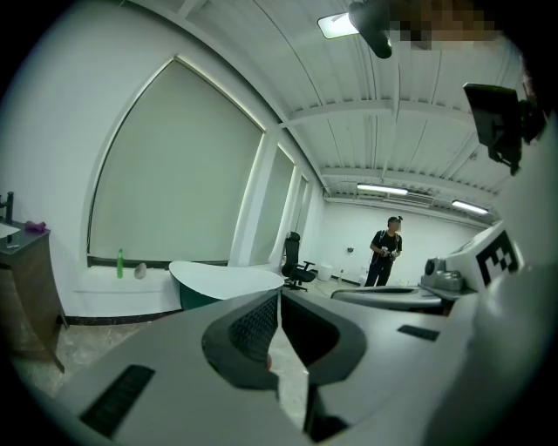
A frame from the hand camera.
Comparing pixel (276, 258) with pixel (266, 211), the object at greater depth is pixel (276, 258).
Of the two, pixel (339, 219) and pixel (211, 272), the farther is pixel (339, 219).
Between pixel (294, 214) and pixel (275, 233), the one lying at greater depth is pixel (294, 214).
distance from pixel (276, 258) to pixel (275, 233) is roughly 1.6 ft
